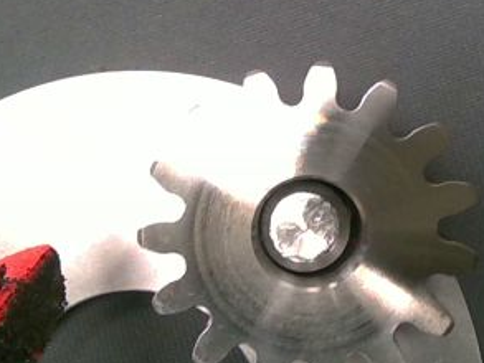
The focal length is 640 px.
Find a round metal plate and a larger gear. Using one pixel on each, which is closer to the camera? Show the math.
Round metal plate: pixel (48, 165), depth ≈ 12.5 cm
Larger gear: pixel (309, 240), depth ≈ 9.5 cm
Depths: 9.5 < 12.5
Closer: larger gear
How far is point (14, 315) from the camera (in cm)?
8.0
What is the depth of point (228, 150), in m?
0.09
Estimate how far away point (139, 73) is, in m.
0.13
